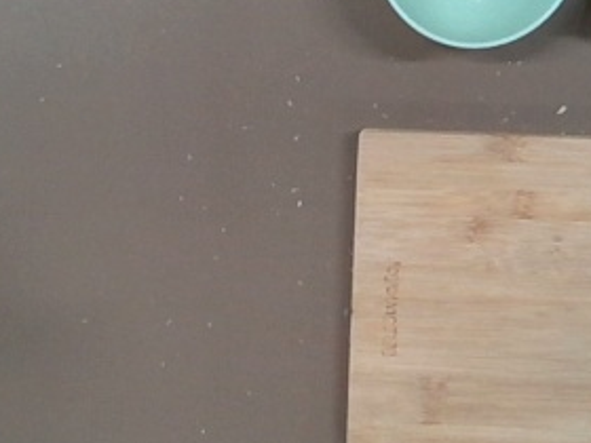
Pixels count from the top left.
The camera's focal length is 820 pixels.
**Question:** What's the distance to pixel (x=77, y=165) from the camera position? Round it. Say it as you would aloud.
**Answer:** twenty-two inches

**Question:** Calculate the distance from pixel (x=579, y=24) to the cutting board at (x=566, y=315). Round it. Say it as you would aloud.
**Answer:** eight inches

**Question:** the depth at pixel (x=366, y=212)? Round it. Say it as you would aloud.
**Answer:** twenty-one inches

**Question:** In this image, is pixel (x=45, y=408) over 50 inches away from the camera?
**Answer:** no

